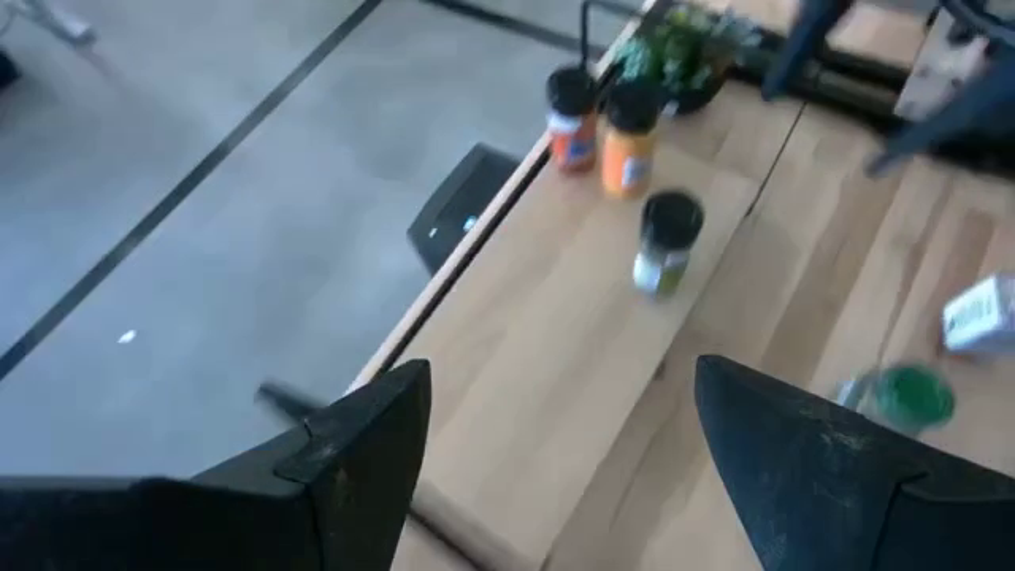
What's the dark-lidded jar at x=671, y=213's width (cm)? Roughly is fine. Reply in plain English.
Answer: The span of the dark-lidded jar at x=671, y=213 from edge to edge is 3 cm.
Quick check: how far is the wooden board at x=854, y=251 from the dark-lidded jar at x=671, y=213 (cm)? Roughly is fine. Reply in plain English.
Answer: The direct distance between the wooden board at x=854, y=251 and the dark-lidded jar at x=671, y=213 works out to 25 cm.
